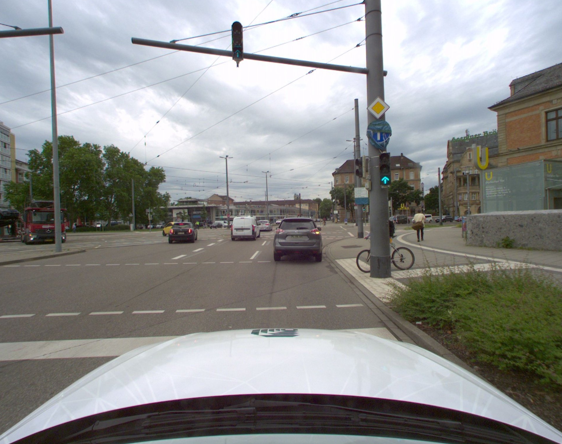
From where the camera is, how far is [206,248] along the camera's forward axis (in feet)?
53.4

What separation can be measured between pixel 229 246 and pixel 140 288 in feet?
34.3

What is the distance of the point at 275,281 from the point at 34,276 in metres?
6.95

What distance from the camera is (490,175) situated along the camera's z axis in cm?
1923

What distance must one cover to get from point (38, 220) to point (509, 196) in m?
34.5

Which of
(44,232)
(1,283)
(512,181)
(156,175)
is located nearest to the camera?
(1,283)

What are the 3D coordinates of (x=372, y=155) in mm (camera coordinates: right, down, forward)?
(2357, -1718, 7511)

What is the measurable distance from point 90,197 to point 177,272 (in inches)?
2423

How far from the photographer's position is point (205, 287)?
21.4 feet

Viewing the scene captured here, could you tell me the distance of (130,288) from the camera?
639cm

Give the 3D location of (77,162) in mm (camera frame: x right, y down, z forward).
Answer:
(-38668, -11136, 52415)

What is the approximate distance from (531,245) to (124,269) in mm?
14411

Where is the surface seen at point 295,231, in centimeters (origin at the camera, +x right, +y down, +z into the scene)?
(48, 32, 988)

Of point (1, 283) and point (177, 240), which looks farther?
point (177, 240)

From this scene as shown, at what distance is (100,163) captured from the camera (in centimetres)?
6155

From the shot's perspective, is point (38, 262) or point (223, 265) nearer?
point (223, 265)

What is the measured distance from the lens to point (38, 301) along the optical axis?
5359 millimetres

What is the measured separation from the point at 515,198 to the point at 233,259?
17736 mm

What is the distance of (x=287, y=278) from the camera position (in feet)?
25.0

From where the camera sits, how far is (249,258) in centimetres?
1195

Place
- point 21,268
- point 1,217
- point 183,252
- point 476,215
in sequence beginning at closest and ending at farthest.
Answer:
point 21,268 → point 476,215 → point 183,252 → point 1,217

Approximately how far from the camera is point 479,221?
12406mm

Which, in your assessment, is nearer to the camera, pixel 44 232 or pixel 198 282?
pixel 198 282
